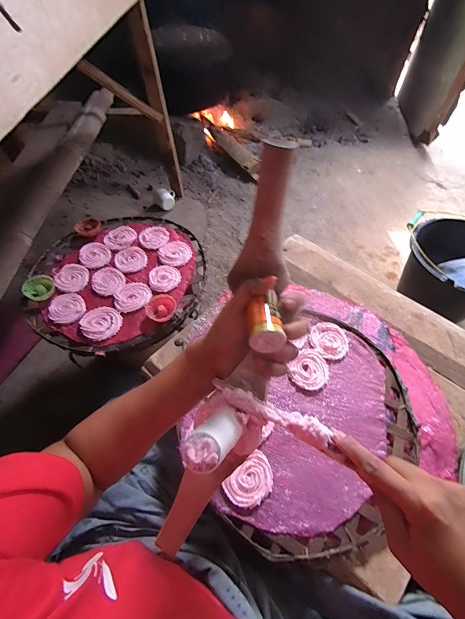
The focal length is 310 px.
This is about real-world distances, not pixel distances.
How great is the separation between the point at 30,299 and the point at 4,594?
0.583m

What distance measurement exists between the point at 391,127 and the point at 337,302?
71.00 inches

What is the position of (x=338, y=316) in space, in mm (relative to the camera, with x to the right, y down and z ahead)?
(220, 15, 644)

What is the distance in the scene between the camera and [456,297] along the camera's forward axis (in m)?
0.823

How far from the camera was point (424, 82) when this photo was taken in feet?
5.434

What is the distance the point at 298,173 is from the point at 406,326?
114.6 cm

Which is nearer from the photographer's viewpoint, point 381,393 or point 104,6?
point 381,393

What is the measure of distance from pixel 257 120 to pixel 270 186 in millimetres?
1841

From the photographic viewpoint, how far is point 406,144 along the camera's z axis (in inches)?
69.25

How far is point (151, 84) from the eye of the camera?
1.069 meters

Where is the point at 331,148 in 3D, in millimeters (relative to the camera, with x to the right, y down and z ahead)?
(546, -888, 1702)

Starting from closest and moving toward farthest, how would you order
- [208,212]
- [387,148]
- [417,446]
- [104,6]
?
[417,446] < [104,6] < [208,212] < [387,148]

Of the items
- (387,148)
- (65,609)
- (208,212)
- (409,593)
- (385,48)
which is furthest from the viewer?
(385,48)

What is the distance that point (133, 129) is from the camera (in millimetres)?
1578

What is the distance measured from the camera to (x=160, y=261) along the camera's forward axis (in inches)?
28.99

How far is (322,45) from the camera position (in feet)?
6.667

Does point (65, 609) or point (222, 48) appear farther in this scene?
point (222, 48)

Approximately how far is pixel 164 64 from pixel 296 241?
1.101 m

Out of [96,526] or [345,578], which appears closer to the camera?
[345,578]

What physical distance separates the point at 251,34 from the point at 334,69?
61.0 centimetres

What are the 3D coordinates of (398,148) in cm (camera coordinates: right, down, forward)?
(92.9, -90.4, 173.1)

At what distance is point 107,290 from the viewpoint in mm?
685

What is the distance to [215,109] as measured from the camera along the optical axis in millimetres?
1716
